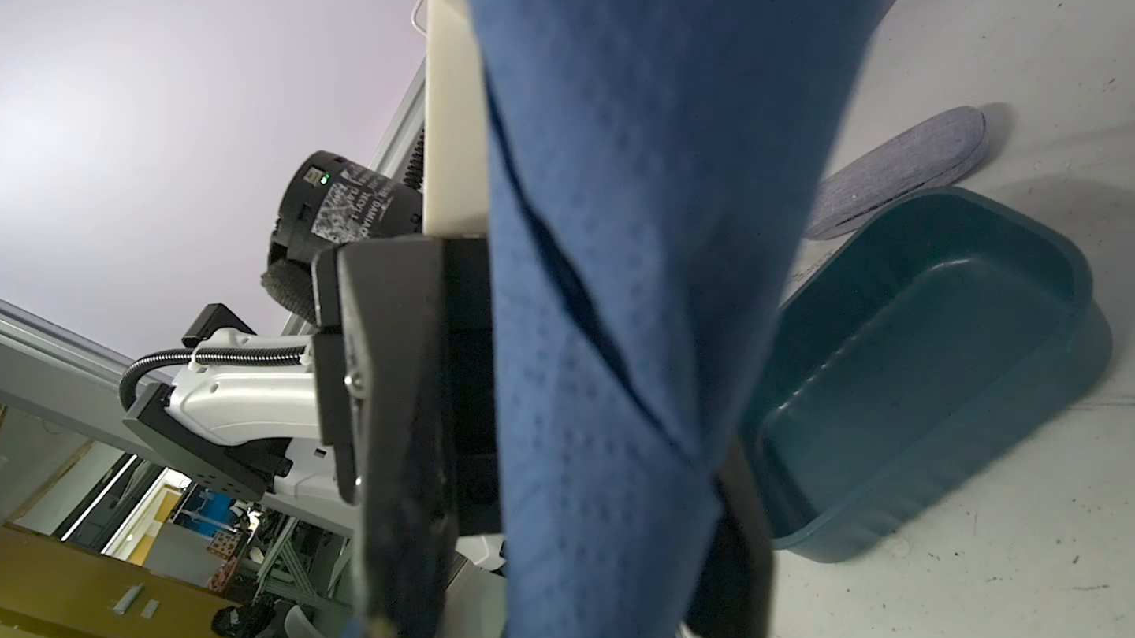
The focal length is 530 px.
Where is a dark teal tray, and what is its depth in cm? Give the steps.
Position in the image: (942, 335)
Edge pixels: (827, 262), (979, 469)
Span in the image = √((979 − 827)² + (469 − 262)²) = 257 px
True span ≈ 16.5 cm
Depth = focal length × true span / span in the image = 530 × 16.5 / 257 = 34.0 cm
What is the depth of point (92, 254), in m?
0.628
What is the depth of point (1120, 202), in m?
0.320
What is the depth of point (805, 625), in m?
0.362
